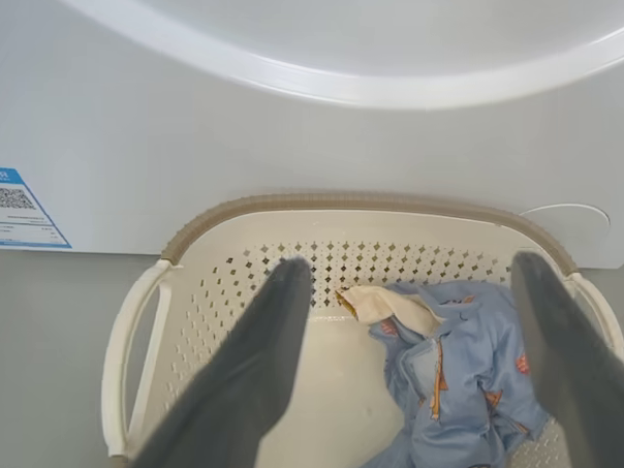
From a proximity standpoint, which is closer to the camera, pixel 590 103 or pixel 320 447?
pixel 590 103

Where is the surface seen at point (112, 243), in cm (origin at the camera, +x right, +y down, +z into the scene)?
(-15.4, 0.6, 43.6)

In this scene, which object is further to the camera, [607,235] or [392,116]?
[607,235]

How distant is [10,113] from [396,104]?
21.9 centimetres

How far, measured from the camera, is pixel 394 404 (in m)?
0.405

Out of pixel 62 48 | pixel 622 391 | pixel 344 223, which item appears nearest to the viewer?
pixel 622 391

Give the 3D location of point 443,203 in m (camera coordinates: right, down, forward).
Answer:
(0.095, -0.021, 0.352)

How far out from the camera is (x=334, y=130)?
1.011 ft

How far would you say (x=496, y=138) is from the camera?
0.998 feet

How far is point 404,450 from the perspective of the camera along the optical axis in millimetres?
366

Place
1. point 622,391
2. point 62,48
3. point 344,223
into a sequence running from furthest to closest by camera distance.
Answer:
point 344,223 → point 62,48 → point 622,391

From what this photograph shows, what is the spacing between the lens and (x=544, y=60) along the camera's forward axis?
26.1 centimetres

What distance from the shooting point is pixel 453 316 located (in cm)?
35.6

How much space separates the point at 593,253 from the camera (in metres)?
0.423

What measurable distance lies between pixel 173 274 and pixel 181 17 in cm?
15.0

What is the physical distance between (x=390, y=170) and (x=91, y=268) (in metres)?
0.272

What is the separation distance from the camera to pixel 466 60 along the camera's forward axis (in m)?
0.271

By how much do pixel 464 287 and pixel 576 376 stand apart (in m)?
0.347

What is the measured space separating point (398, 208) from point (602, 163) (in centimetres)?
15.2

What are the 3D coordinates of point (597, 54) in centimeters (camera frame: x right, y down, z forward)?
(16.2, -10.2, 24.8)

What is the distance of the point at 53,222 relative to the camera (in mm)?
413

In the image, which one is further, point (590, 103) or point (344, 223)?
point (344, 223)

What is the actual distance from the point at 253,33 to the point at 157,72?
0.055m
